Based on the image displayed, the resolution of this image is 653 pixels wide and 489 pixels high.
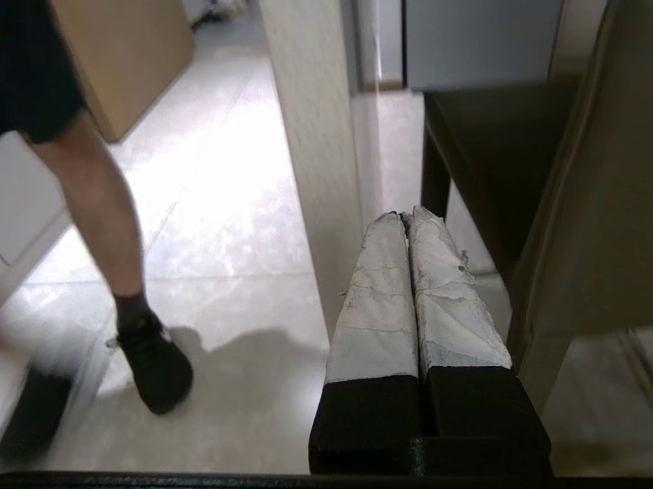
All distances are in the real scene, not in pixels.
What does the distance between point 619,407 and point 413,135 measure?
3.924 feet

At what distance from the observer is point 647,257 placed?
0.886ft

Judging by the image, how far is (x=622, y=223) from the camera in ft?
0.817

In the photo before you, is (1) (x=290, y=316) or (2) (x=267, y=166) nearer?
(1) (x=290, y=316)

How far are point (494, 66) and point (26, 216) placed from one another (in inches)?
71.95

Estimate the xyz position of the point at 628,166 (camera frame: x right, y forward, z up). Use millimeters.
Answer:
(162, 222, 42)

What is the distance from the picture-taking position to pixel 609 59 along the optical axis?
0.199 meters

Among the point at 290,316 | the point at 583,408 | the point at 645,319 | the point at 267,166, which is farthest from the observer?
the point at 267,166

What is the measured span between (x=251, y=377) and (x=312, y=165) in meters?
0.801

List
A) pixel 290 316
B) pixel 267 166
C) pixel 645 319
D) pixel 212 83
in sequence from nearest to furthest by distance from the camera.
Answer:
pixel 645 319
pixel 290 316
pixel 267 166
pixel 212 83

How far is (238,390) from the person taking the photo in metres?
0.957

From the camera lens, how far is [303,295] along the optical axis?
1.145 meters

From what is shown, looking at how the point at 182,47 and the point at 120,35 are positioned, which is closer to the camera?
the point at 120,35

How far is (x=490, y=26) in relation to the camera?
70.05 inches

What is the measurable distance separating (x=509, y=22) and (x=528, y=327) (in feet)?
6.010

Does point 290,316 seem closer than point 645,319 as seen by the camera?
No

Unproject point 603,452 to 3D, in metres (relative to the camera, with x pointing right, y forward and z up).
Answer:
(0.511, 0.759, -0.385)

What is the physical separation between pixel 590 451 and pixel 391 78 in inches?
66.25

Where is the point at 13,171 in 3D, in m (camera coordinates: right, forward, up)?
(-0.866, 1.291, 0.203)

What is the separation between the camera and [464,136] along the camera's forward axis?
54.4cm

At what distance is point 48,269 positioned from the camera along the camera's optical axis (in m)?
1.327

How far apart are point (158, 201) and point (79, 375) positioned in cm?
67.4

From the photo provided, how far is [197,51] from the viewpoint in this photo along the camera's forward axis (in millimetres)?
2748
